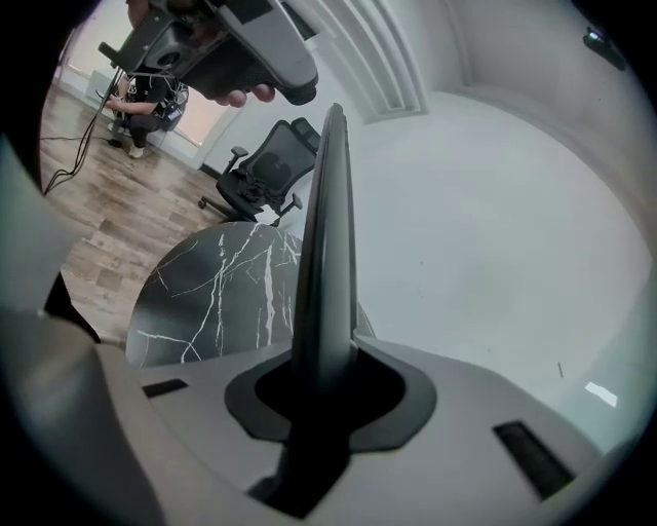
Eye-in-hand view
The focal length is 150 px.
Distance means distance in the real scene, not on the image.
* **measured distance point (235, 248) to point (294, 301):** 20.0 centimetres
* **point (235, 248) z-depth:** 33.3 centimetres
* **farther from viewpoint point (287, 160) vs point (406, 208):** point (287, 160)
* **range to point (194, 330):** 17.7 centimetres
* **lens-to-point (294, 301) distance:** 39.9 centimetres
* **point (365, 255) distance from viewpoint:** 87.3 centimetres
